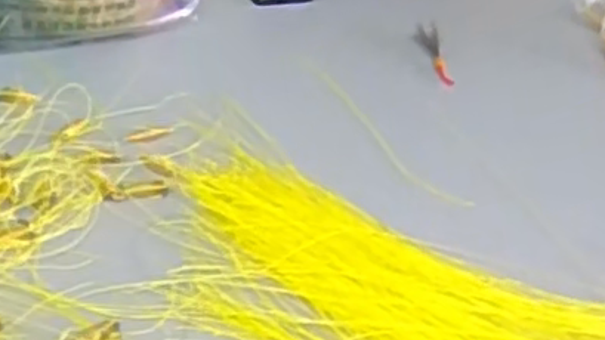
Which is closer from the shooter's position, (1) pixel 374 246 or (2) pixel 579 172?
(1) pixel 374 246

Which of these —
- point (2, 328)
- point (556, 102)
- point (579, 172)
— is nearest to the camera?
point (2, 328)

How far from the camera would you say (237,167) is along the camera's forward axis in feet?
1.503

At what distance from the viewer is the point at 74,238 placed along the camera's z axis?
15.56 inches

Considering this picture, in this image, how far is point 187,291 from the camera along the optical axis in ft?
1.204

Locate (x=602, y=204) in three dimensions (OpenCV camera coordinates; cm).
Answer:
(16.3, 1.9, 47.2)

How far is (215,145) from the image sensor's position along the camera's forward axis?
1.574ft

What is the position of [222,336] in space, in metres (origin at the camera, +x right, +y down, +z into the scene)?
(-0.032, 0.068, 0.350)

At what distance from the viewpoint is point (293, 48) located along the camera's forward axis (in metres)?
0.617

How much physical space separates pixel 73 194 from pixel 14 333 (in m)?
0.099

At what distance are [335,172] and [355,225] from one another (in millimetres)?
58

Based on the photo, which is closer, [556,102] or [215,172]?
[215,172]

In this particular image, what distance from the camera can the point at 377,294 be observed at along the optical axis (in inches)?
14.93

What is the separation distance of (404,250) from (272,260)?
0.208 feet

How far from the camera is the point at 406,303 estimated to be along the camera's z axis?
14.77 inches

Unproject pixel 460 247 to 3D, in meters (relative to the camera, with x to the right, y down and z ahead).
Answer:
(0.077, 0.038, 0.420)

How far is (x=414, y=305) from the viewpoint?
1.229 ft

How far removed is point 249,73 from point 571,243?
24.3 cm

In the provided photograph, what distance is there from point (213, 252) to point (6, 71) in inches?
8.28

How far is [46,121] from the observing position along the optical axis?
45.8cm

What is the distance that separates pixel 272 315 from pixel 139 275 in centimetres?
6.2

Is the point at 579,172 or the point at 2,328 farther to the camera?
the point at 579,172

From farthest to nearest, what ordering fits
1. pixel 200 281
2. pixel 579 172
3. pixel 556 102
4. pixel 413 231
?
pixel 556 102
pixel 579 172
pixel 413 231
pixel 200 281
